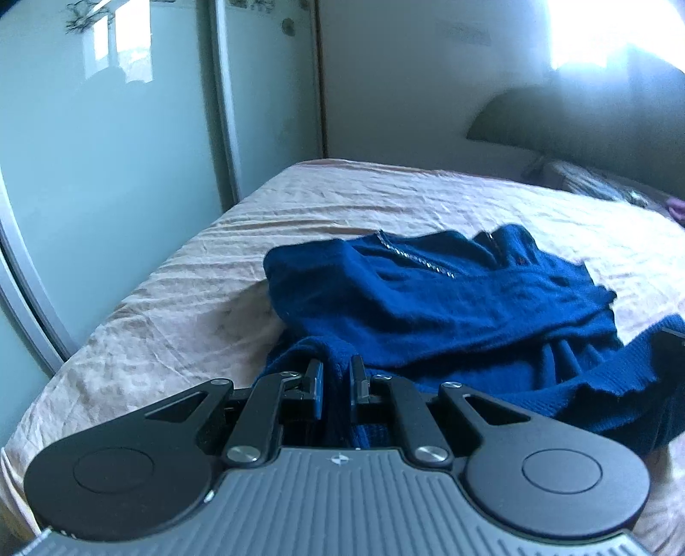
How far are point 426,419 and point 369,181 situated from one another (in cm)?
65.7

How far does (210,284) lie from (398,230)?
0.281 m

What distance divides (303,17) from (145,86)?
98.7 centimetres

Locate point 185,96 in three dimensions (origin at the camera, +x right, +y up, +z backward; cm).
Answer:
(-43.0, 53.3, -70.4)

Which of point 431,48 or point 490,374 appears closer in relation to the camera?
point 490,374

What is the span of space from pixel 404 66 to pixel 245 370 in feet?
5.147

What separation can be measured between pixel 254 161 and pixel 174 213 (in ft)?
1.348

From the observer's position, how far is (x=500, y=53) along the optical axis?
41.68 inches

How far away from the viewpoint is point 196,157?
825mm

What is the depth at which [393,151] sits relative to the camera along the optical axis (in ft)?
5.055

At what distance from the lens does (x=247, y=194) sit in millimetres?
1066

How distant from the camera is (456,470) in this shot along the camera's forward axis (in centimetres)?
5.4

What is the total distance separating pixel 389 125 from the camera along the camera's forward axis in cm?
146.4

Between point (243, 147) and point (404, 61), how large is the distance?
92.7 centimetres

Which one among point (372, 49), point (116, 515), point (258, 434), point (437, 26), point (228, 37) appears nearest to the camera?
point (116, 515)

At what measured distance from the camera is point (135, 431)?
60mm

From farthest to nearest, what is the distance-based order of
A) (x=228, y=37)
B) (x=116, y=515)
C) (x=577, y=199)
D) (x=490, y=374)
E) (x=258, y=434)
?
(x=228, y=37), (x=577, y=199), (x=490, y=374), (x=258, y=434), (x=116, y=515)

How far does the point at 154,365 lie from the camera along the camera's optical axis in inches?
10.39

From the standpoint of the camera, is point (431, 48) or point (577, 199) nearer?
point (577, 199)

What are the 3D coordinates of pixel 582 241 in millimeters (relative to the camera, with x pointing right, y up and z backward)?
(446, 81, -451)

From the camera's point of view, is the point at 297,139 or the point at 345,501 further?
the point at 297,139

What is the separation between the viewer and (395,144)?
4.966 feet

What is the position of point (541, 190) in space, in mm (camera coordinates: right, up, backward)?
(522, 247, -670)
